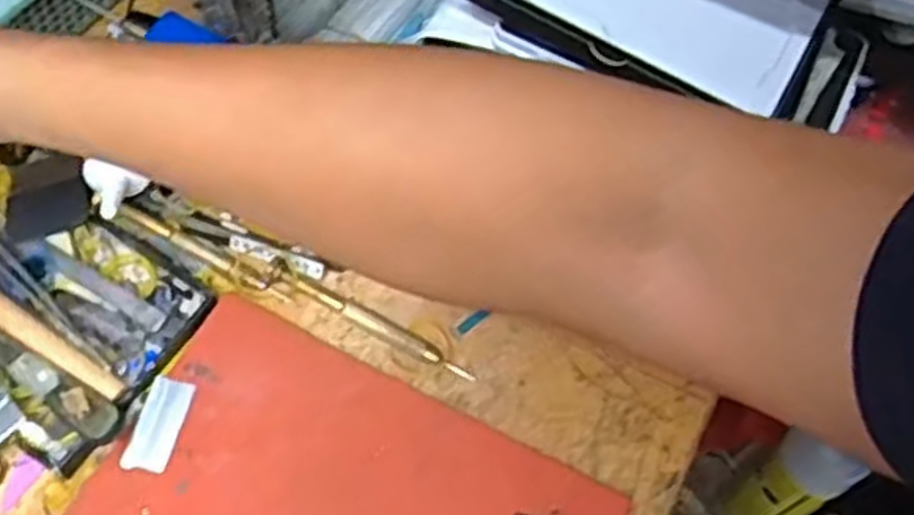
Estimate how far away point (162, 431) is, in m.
0.41
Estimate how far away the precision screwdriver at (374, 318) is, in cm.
43.5
